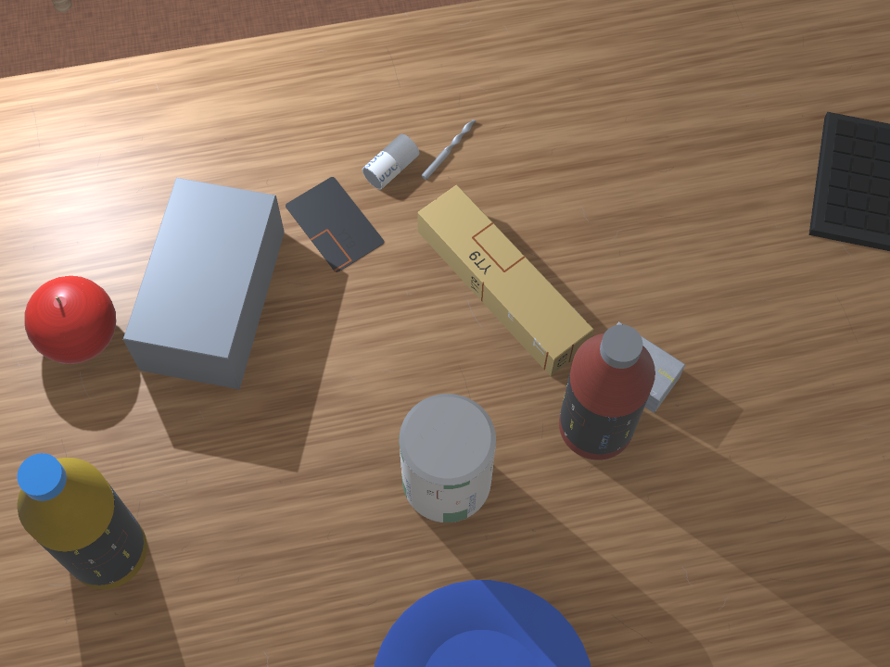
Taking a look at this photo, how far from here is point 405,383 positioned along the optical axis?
44.55 inches

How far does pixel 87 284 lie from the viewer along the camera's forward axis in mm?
1103

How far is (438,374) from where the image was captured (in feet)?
3.725

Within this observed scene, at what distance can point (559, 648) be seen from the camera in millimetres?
1029

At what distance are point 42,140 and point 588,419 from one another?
0.587 metres

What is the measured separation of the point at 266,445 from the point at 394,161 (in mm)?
286

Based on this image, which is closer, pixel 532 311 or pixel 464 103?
pixel 532 311

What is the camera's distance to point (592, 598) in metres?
1.056

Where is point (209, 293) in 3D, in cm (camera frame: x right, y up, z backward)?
(-19.6, 3.4, -109.1)

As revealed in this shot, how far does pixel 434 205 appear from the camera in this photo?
1.161 m

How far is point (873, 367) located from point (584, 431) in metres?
0.280

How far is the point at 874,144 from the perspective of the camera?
3.994 feet

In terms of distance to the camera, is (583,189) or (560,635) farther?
(583,189)

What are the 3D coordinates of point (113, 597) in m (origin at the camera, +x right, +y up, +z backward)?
(-0.267, -0.213, -1.055)

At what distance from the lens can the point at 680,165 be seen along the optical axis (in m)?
1.223

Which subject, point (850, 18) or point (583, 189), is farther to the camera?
point (850, 18)

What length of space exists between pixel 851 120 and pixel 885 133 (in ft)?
0.109
